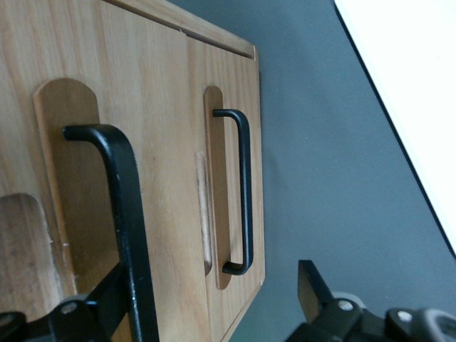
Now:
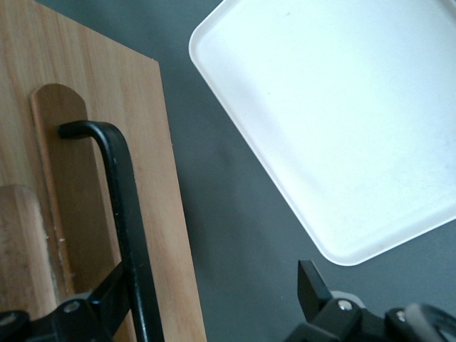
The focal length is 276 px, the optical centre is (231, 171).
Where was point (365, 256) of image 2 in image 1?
out of view
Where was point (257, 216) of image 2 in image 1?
[378, 207]
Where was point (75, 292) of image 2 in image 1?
moved
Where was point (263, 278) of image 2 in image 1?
[367, 273]
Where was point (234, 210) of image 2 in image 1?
[349, 195]
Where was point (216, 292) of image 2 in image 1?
hidden
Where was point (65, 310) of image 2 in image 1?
on the gripper
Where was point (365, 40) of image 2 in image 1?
out of view
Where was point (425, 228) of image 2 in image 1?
out of view
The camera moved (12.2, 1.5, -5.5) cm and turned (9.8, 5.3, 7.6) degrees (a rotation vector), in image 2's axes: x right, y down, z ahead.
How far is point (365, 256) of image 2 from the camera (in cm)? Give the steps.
Same point in image 1: out of view, so can't triangulate
Depth by eye: about 34.8 cm
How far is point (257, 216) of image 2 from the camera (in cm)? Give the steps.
Same point in image 1: (378, 207)
Lens distortion: small
Corrected for the turn = (378, 207) rotated by (-9.8, -5.3, -7.6) degrees = (357, 236)
Disparity in x = 357 - 257 = 100 px
Pixels from centre = 357 - 231 = 126 px
Depth = (focal length * move right - pixels from centre * move ahead) / disparity = (276 * 12.2 - 126 * (-5.5)) / 100 = (3367.2 - (-693)) / 100 = 4060.2 / 100 = 40.6 cm
